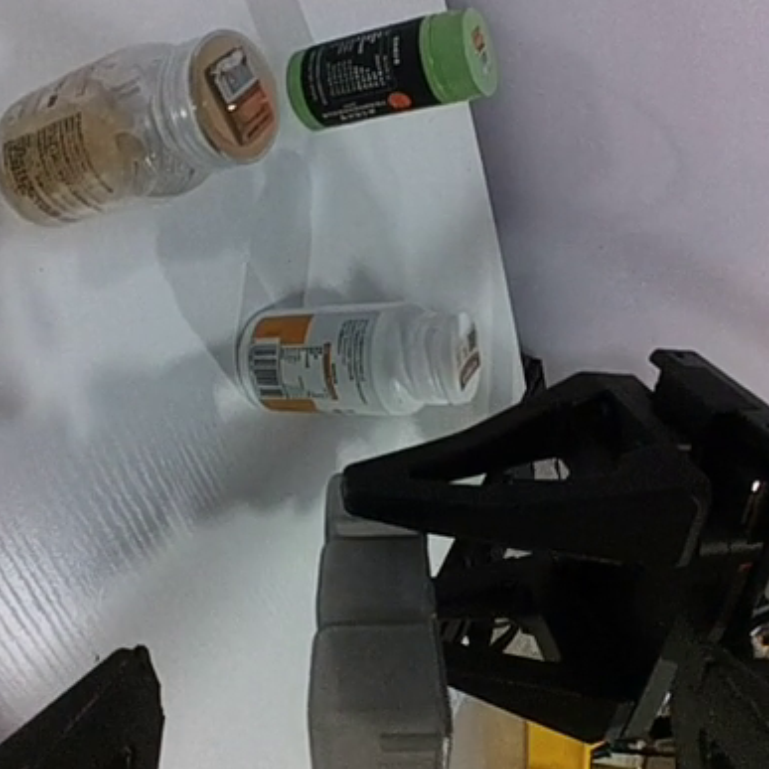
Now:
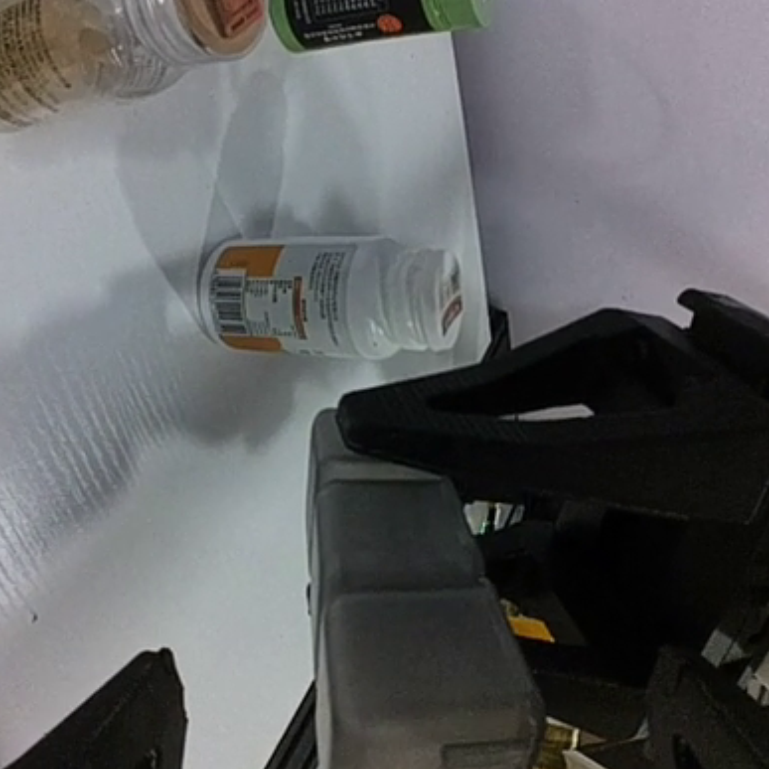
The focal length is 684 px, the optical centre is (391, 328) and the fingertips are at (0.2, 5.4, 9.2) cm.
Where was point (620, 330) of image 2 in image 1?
[588, 395]
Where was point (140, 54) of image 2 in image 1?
[169, 159]
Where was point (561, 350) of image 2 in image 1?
[532, 418]
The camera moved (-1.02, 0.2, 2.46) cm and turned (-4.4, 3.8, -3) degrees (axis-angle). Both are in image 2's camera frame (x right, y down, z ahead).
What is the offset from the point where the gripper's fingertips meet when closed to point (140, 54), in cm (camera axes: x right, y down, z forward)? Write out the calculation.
Match in image 1: (169, 159)
Lens distortion: too large to triangulate
Depth ≈ 14.6 cm
Right of the camera ≈ -6.0 cm
Down from the camera ≈ -6.5 cm
From the fingertips = (right, down, depth) − fingertips = (-6.0, -6.5, 14.6) − (0.2, 5.4, 9.2) = (-6.2, -11.9, 5.4) cm
Would closing now pinch that exact spot? no
